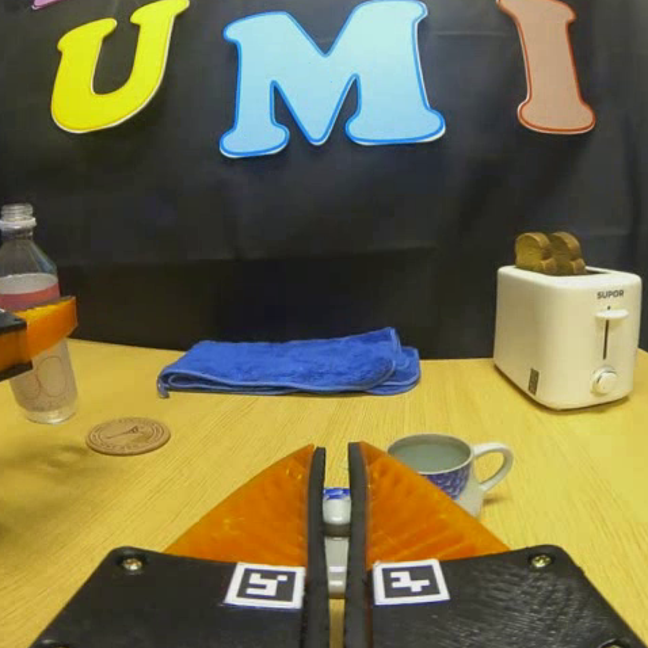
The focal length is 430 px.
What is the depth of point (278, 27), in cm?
64.8
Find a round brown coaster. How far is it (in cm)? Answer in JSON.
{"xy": [128, 435], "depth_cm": 37.8}
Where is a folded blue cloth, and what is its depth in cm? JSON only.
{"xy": [289, 361], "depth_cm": 58.7}
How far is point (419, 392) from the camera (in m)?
0.517
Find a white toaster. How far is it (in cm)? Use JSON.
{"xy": [567, 332], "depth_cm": 39.2}
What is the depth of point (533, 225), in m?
0.622
